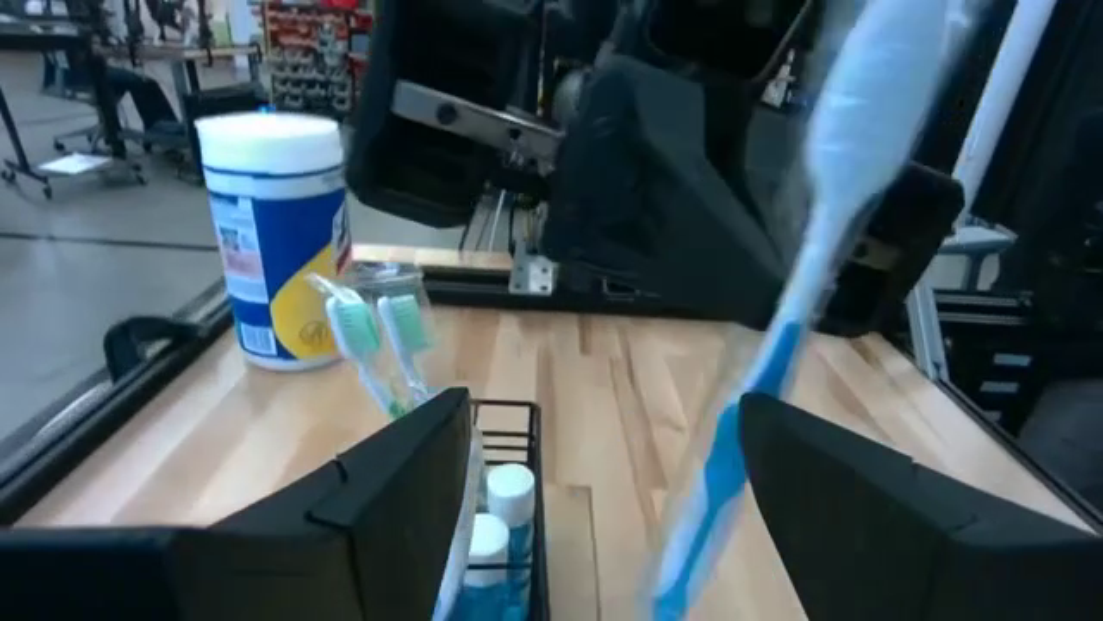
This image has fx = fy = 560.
Verify: width of the white cap at 510,482 > 0.01 m? Yes
